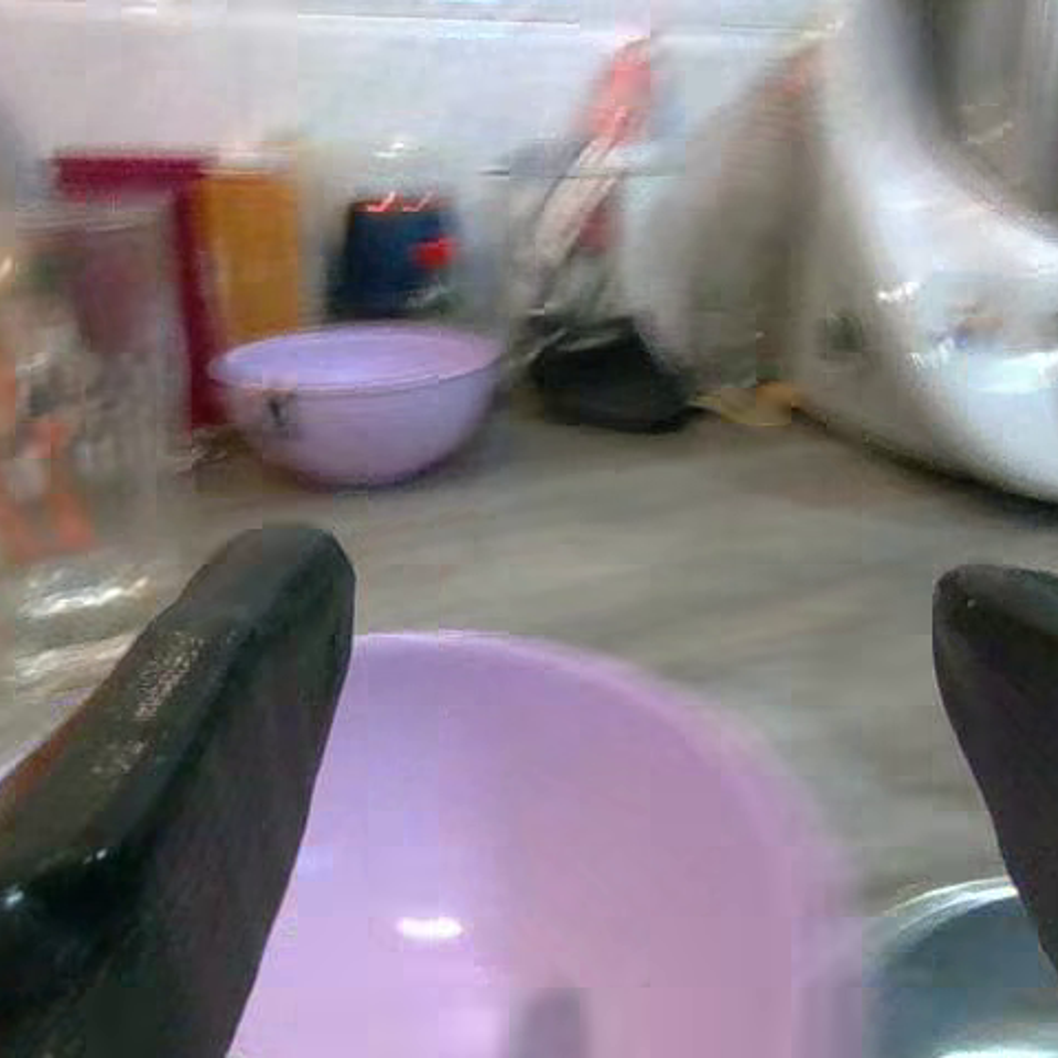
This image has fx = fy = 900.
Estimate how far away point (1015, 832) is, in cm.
8.5
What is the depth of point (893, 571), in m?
0.39
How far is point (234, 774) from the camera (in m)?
0.07
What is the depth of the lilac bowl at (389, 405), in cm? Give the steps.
True size ≈ 12.9 cm
Endpoints: (228, 405), (488, 405)
Size in pixels = 488 − 228 = 260 px
Distance = focal length × true size ÷ size in pixels = 900 × 12.9 ÷ 260 = 44.7 cm
